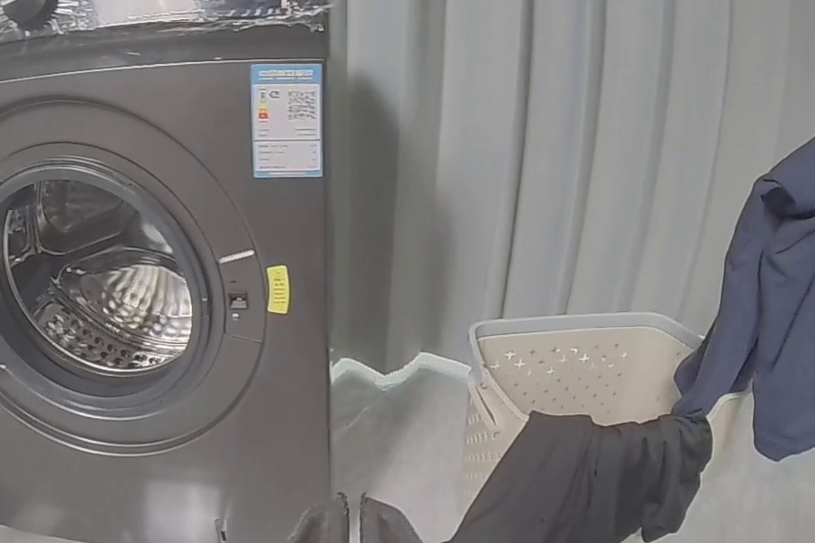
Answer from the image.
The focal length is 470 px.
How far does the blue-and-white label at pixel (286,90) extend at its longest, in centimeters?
10.9 centimeters
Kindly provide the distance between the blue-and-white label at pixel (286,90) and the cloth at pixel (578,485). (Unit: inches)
20.5 inches
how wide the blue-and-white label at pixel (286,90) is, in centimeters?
6.9 centimeters
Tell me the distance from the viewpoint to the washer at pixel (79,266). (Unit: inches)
32.3 inches
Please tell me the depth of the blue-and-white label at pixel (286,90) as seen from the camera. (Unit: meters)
0.439 meters
